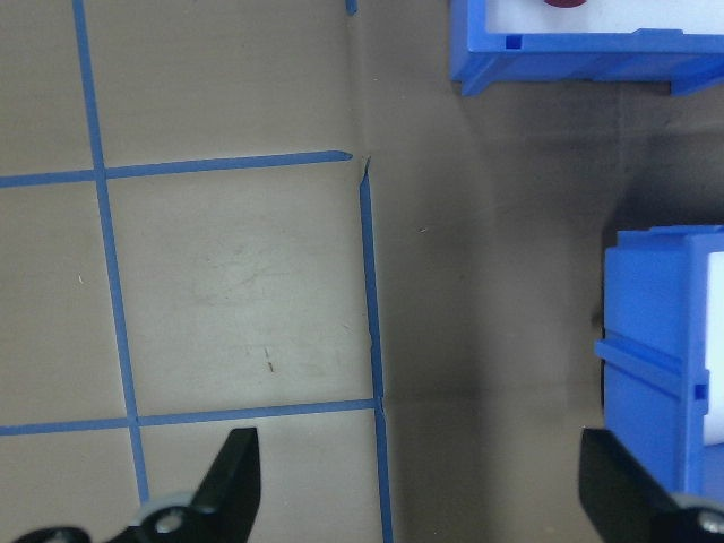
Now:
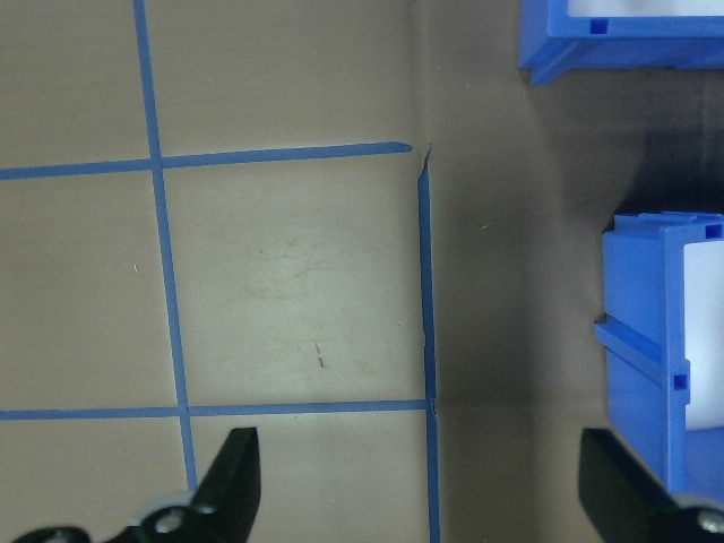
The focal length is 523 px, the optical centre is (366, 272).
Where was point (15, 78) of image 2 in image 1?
out of view
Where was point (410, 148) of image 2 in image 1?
[350, 156]
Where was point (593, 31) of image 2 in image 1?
[508, 46]
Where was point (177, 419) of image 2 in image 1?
[126, 430]
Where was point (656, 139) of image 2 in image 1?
[579, 146]
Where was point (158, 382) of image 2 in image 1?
[106, 394]
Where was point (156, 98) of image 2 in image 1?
[99, 110]
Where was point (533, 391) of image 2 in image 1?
[475, 386]
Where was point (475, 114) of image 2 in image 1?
[412, 124]
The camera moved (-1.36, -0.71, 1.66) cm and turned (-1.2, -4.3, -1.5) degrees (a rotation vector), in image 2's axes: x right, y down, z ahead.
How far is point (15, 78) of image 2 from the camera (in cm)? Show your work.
Same point in image 1: out of view, so can't triangulate
Depth ~ 47.3 cm
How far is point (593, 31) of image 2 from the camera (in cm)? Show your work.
Same point in image 1: (508, 46)
Lens distortion: small
Without the rotation = (508, 46) rotated by (1.2, 4.3, 1.5) degrees = (559, 32)
Parallax in x = 559 - 593 = -34 px
Pixels from centre = 559 - 366 = 193 px
Depth = (focal length * move right - pixels from centre * move ahead) / parallax = (523 * (-1.36) - 193 * 1.66) / (-34) = (-711.28 - 320.38) / (-34) = -1031.66 / (-34) = 30.3 cm
